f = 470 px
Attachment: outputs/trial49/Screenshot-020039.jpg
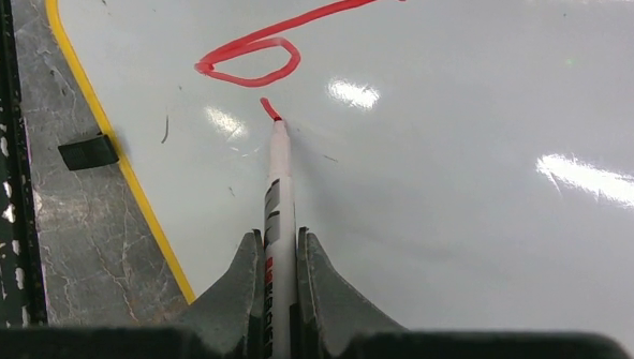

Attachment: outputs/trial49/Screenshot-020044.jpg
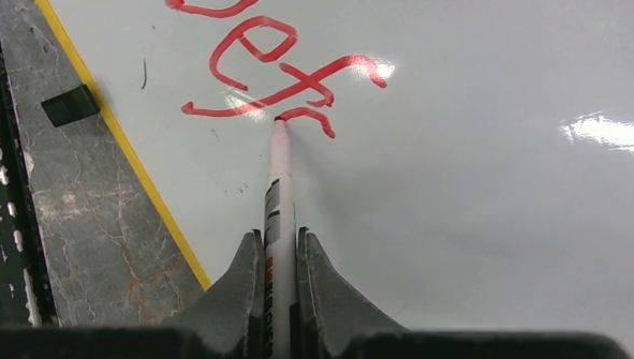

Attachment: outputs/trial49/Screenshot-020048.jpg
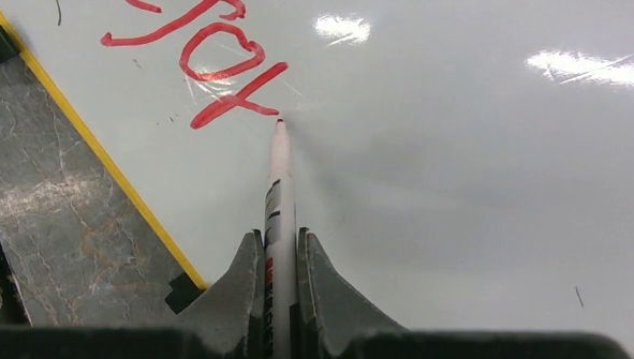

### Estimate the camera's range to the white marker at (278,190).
about 0.15 metres

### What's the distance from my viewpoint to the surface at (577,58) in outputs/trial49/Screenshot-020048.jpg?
about 0.15 metres

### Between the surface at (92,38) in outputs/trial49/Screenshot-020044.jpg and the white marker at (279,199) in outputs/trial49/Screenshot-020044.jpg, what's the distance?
about 0.11 metres

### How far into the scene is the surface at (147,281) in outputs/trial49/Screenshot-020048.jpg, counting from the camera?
about 0.26 metres

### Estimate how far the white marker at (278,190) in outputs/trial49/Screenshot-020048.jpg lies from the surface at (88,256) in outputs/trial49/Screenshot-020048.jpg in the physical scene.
about 0.15 metres

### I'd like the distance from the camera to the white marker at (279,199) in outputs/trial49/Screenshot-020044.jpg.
about 0.15 metres

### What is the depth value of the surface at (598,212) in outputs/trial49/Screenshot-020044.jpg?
about 0.16 metres

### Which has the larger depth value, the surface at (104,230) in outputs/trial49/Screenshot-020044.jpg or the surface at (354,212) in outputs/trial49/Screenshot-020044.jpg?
the surface at (104,230) in outputs/trial49/Screenshot-020044.jpg

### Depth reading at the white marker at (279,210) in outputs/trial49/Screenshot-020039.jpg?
about 0.14 metres

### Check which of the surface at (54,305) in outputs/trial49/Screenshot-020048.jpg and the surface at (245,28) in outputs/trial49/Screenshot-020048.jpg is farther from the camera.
the surface at (54,305) in outputs/trial49/Screenshot-020048.jpg

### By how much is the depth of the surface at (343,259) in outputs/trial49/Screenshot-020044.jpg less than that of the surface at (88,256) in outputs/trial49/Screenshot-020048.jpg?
0.05 metres

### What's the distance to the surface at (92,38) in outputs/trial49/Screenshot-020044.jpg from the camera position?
about 0.19 metres

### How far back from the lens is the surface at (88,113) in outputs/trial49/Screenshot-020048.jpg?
about 0.20 metres

